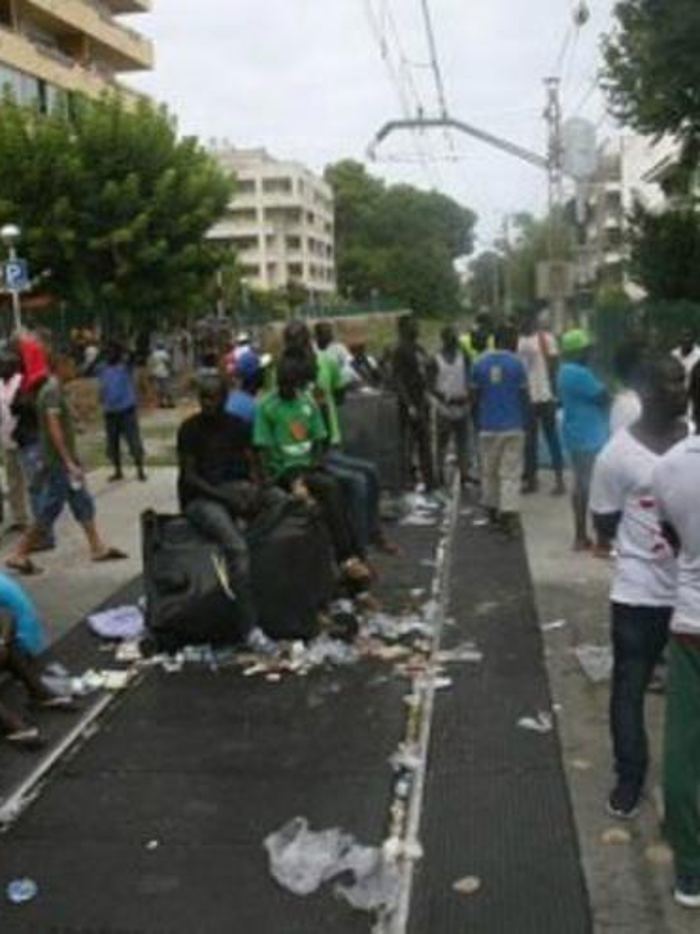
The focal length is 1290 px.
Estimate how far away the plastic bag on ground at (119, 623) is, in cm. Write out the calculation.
Edges: (90, 630), (144, 617)
Real size ~ 37.0 cm
Size in the image = sqrt((144 - 90)**2 + (630 - 617)**2) = 56 px
Depth = focal length * real size / size in the image = 1290 * 37.0 / 56 = 852.3 cm
